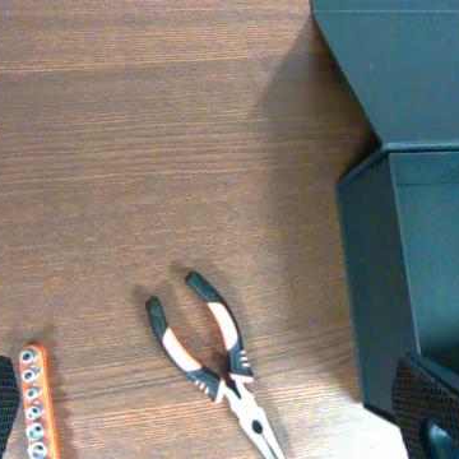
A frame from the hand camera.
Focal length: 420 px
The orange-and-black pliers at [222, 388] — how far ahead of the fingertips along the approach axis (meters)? Something like 0.148 meters.
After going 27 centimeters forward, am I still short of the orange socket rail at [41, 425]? no
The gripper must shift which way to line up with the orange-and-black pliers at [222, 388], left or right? Looks like right.
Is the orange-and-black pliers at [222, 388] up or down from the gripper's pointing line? Go down.
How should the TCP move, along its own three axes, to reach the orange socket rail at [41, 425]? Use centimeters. It's 11.6 centimeters left, 17.7 centimeters down and 12.8 centimeters forward.
